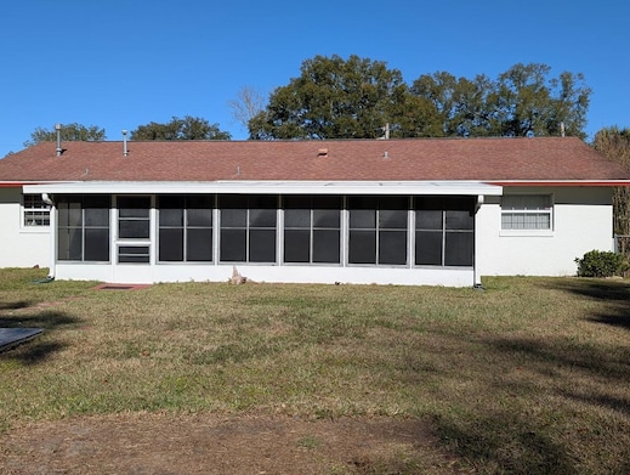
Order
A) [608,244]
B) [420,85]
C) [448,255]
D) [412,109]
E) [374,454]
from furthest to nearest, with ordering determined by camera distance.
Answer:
[420,85], [412,109], [608,244], [448,255], [374,454]

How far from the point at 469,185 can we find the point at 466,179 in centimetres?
273

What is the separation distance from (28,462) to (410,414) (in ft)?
10.1

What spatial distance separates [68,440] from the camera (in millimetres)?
4641

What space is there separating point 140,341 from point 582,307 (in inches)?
328

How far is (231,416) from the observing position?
205 inches

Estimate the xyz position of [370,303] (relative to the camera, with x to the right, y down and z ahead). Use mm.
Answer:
(1121, 1316, 11824)

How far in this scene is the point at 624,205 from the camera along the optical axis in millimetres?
20809

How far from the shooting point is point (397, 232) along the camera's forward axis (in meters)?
15.2

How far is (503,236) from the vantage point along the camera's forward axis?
18.1 m

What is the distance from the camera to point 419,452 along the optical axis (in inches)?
174

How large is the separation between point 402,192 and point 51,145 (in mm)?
14622

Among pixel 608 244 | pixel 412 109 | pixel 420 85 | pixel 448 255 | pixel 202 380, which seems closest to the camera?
pixel 202 380

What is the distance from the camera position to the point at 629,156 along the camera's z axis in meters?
21.6

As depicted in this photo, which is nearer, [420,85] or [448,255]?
[448,255]

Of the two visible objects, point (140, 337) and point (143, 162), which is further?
point (143, 162)

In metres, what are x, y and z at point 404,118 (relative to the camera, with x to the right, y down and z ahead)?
(5.67, -7.52, 37.01)

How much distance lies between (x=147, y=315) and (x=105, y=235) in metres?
6.03

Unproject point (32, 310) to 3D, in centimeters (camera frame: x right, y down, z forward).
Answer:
(-519, 134, 1072)

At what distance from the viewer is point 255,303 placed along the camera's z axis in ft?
38.6

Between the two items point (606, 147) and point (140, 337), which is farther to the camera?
point (606, 147)

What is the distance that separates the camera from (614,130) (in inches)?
1305

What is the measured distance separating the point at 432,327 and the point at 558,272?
10246mm
